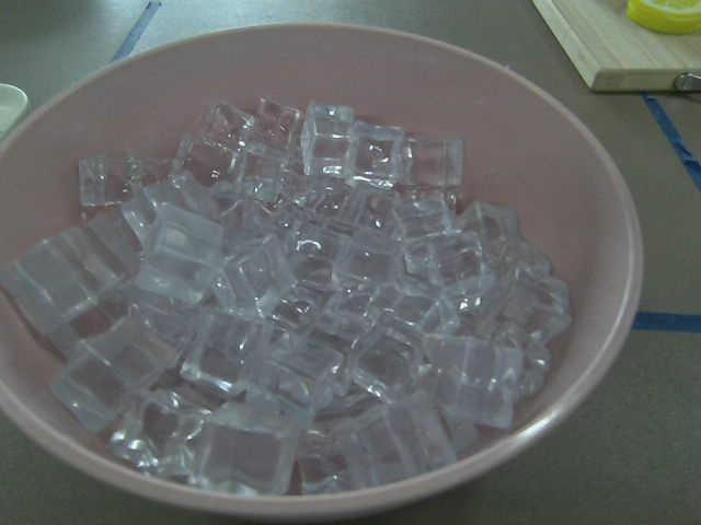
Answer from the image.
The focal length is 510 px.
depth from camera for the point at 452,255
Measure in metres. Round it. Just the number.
0.20
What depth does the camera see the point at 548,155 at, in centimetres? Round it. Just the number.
20
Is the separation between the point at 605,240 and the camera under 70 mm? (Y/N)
N.
